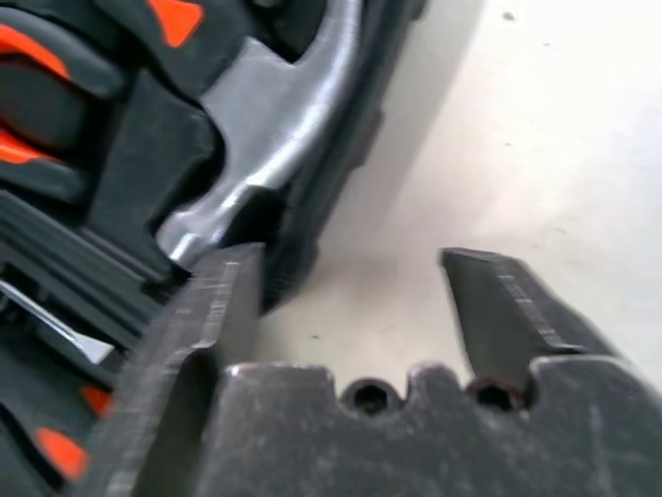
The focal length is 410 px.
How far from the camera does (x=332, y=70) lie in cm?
10.0

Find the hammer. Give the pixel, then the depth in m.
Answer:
(269, 124), 0.105 m

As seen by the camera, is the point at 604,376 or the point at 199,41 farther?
the point at 199,41

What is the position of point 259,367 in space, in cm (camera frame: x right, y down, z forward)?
(-1.0, 1.9, 6.3)

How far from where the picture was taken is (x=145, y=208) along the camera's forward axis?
0.399 ft

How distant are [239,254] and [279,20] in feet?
0.21

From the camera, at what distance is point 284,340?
136mm

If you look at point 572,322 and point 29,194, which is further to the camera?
point 29,194

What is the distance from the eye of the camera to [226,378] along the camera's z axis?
0.204 feet

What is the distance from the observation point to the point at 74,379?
0.14 metres

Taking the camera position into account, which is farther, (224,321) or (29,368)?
(29,368)

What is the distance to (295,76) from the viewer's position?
0.10 meters

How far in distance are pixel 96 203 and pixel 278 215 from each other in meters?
0.06

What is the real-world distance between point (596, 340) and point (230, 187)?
8.7 cm

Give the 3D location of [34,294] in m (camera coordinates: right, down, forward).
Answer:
(-0.100, 0.017, 0.139)

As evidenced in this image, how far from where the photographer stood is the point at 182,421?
65 millimetres

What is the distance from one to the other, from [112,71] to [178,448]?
0.11m

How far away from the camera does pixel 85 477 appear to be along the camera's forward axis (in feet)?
0.17
